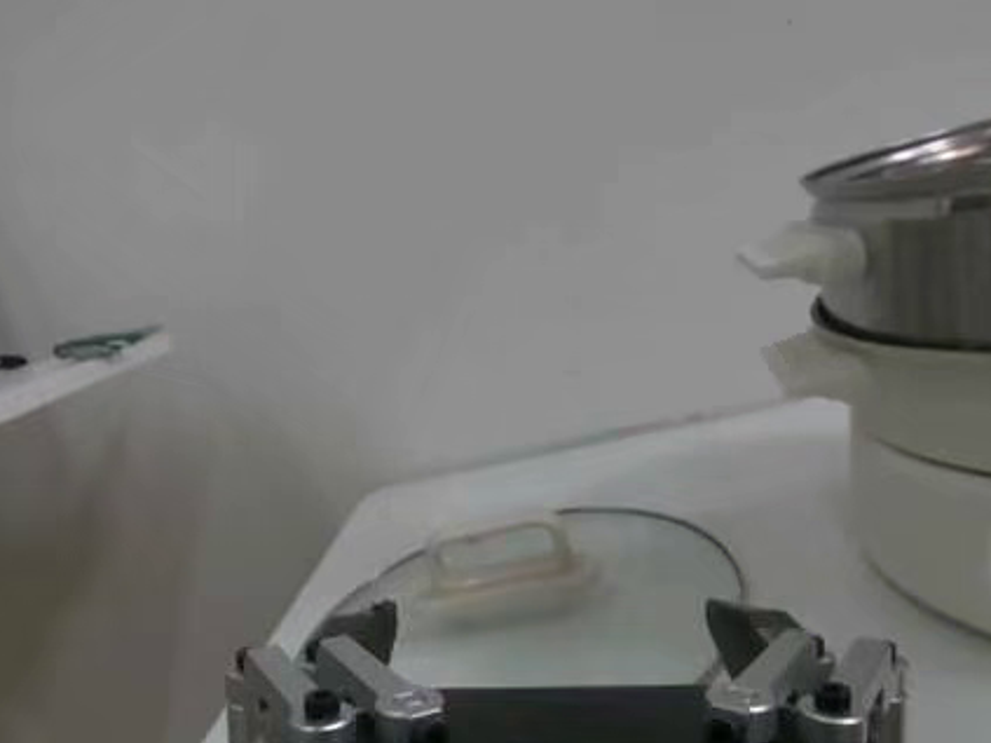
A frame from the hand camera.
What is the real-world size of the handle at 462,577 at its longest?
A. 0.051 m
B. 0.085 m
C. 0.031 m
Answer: B.
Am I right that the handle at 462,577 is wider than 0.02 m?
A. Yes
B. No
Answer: A.
